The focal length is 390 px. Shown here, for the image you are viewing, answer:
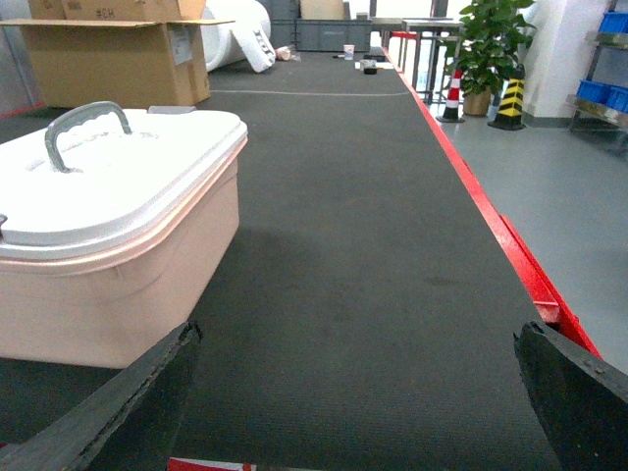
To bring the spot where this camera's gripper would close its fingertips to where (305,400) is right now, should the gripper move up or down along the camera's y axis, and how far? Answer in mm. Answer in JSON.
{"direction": "down", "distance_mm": 119}

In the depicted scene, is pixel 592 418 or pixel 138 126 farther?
pixel 138 126

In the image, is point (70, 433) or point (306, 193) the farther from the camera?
point (306, 193)

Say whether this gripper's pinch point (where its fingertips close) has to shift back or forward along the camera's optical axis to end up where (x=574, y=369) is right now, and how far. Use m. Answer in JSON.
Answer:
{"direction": "back", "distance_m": 0.023}

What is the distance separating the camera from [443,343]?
0.398 meters

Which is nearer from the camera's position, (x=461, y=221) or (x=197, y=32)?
(x=461, y=221)

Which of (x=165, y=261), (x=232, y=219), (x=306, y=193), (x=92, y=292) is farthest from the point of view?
(x=306, y=193)

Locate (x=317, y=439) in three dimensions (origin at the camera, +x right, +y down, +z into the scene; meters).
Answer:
(-0.001, 0.165, 0.325)

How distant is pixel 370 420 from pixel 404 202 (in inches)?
16.93

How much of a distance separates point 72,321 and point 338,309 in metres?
0.255

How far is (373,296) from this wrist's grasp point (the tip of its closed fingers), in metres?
0.367

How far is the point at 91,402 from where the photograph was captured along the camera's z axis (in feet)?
0.239

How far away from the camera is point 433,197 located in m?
0.707

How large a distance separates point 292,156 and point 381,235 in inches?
15.26

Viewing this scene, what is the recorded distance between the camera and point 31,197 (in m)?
0.301

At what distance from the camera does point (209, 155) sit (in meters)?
0.406

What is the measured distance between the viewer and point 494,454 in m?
0.312

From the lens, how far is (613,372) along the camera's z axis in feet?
0.241

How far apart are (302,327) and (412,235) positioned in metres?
0.251

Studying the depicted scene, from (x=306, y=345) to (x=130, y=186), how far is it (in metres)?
0.220

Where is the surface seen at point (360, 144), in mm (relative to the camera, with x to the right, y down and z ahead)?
(105, -242, 970)

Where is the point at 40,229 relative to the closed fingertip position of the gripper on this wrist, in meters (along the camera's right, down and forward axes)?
(-0.195, -0.032, 0.159)

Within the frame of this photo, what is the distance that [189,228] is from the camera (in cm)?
37.8

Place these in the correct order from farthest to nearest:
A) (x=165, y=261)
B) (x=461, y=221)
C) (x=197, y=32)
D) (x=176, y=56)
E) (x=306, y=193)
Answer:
(x=197, y=32)
(x=176, y=56)
(x=306, y=193)
(x=461, y=221)
(x=165, y=261)

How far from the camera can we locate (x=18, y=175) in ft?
1.119

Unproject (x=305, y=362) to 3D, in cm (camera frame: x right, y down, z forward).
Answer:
(-1.2, 11.6, 37.8)

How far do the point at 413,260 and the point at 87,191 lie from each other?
1.269ft
